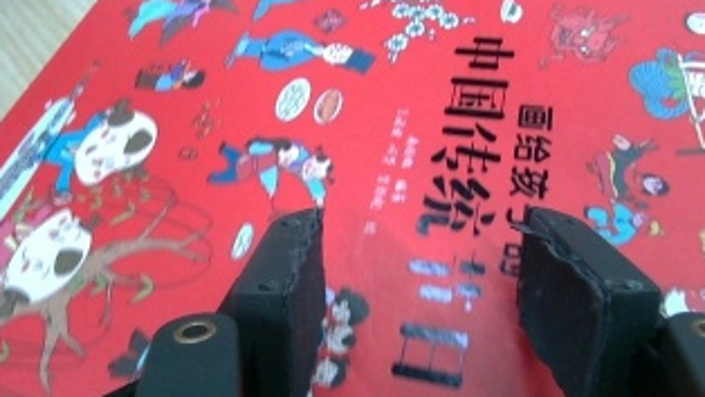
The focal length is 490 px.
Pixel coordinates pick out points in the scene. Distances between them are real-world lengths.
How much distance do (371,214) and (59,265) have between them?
85 mm

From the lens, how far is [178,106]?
161 millimetres

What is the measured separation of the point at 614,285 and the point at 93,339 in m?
0.116

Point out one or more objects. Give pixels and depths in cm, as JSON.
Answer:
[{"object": "red picture book", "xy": [447, 95], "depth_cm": 14.5}]

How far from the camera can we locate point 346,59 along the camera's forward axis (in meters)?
0.160

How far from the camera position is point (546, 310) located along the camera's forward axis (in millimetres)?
79

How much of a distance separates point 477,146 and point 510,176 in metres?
0.013

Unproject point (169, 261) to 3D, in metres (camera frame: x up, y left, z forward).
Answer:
(-0.016, 0.047, 0.129)

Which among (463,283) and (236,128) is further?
(236,128)

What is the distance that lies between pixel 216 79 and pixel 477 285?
4.29 inches

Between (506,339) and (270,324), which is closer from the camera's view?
(270,324)

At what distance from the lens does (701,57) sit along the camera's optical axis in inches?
5.39

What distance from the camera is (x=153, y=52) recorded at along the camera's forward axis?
17.9cm

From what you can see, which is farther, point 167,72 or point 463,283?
point 167,72

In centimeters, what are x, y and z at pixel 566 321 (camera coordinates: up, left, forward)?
(-1.9, -3.3, 7.3)

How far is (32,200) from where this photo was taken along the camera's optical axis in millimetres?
149

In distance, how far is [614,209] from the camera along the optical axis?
115 millimetres

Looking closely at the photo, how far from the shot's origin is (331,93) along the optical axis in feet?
0.502
